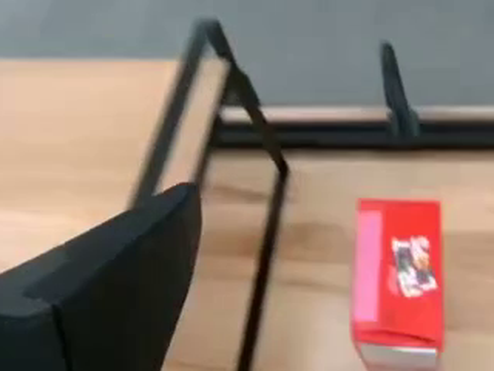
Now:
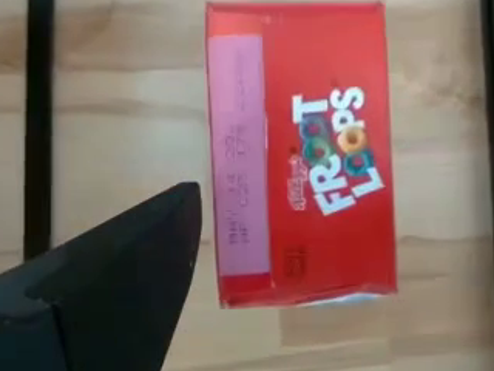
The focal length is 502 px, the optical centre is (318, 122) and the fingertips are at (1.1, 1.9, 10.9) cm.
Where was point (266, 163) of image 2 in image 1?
[378, 268]
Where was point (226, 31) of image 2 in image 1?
[366, 210]
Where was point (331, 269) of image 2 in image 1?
[408, 325]
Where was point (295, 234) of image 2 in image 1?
[390, 304]
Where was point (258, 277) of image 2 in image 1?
[371, 323]
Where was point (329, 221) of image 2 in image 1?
[408, 300]
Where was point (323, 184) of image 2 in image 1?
[405, 281]
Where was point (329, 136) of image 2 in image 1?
[409, 259]
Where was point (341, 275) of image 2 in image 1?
[413, 329]
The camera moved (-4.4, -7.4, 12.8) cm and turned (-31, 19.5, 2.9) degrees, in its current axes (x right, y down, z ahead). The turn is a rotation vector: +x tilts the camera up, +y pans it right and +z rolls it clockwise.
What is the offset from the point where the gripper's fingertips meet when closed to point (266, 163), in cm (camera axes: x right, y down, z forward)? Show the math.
Same point in image 1: (378, 268)
Lens distortion: small
Corrected for the turn = (378, 268) rotated by (31, -19.5, -2.9) degrees = (201, -12)
Disparity in y = -12 − 163 = -175 px
Pixels from centre = -12 − 122 = -134 px
Depth = (focal length × move down − pixels from centre × move ahead) ÷ disparity = (502 × (-7.4) − (-134) × 12.8) ÷ (-175) = (-3714.8 − (-1715.2)) ÷ (-175) = -1999.6 ÷ (-175) = 11.4 cm
Right of the camera = (x − centre x) × depth ÷ focal length = (266 − 318) × 11.4 ÷ 502 = -1.2 cm
Down from the camera = (y − centre y) × depth ÷ focal length = (163 − 122) × 11.4 ÷ 502 = 0.9 cm
Offset = (right, down, depth) − fingertips = (-1.2, 0.9, 11.4) − (1.1, 1.9, 10.9) = (-2.3, -1.0, 0.5) cm
If I closed now, would that point be between the fingertips? maybe
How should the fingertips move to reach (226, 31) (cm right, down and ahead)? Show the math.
Same point in image 1: (366, 210)
Lens distortion: small
Corrected for the turn = (366, 210) rotated by (31, -19.5, -2.9) degrees = (183, -74)
Disparity in y = -74 − 31 = -105 px
Pixels from centre = -74 − 122 = -196 px
Depth = (focal length × move down − pixels from centre × move ahead) ÷ disparity = (502 × (-7.4) − (-196) × 12.8) ÷ (-105) = (-3714.8 − (-2508.8)) ÷ (-105) = -1206 ÷ (-105) = 11.5 cm
Right of the camera = (x − centre x) × depth ÷ focal length = (226 − 318) × 11.5 ÷ 502 = -2.1 cm
Down from the camera = (y − centre y) × depth ÷ focal length = (31 − 122) × 11.5 ÷ 502 = -2.1 cm
Offset = (right, down, depth) − fingertips = (-2.1, -2.1, 11.5) − (1.1, 1.9, 10.9) = (-3.2, -4.0, 0.6) cm
If I closed now, would that point be between the fingertips? no
